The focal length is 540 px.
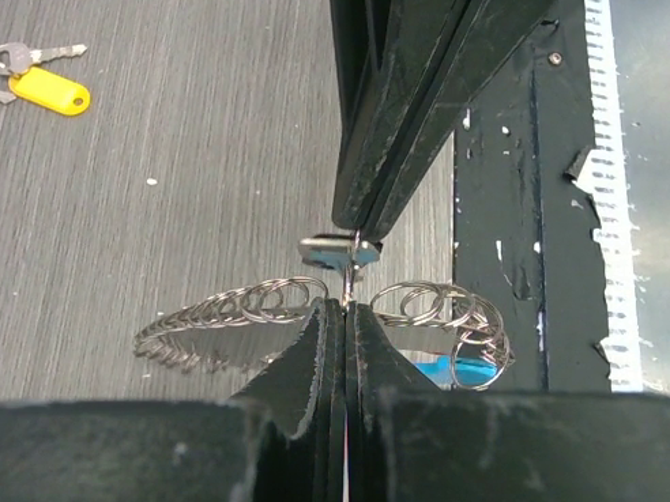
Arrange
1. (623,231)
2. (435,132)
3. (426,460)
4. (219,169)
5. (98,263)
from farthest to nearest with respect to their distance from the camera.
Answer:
1. (623,231)
2. (219,169)
3. (98,263)
4. (435,132)
5. (426,460)

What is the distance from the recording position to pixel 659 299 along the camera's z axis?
0.348 m

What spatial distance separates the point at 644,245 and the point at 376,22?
311mm

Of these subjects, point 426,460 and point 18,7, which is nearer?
point 426,460

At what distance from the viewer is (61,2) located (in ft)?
1.135

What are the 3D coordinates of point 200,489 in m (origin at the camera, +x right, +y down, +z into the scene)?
(-0.008, 0.014, 0.031)

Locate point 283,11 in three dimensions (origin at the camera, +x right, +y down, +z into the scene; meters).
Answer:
(-0.035, -0.166, 0.368)

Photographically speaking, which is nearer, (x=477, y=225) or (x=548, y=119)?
(x=477, y=225)

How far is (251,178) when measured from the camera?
333 mm

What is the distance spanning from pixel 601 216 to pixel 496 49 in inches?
11.36

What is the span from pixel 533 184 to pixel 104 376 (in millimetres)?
291

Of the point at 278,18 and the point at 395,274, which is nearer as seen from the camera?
the point at 395,274

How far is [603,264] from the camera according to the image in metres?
0.349

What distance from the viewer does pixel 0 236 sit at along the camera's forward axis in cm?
30.3

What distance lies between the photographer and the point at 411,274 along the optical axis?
331 millimetres

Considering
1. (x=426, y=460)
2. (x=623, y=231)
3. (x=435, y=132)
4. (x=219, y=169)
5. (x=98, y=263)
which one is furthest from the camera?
(x=623, y=231)

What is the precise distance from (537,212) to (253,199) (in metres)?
0.187

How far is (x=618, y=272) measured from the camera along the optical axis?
349 mm

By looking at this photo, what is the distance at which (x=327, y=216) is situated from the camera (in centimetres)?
33.3

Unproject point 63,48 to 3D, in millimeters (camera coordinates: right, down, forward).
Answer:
(-169, -126, 335)

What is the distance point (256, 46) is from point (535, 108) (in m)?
0.199

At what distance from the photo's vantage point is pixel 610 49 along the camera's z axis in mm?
398

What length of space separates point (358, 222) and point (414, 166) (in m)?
0.021
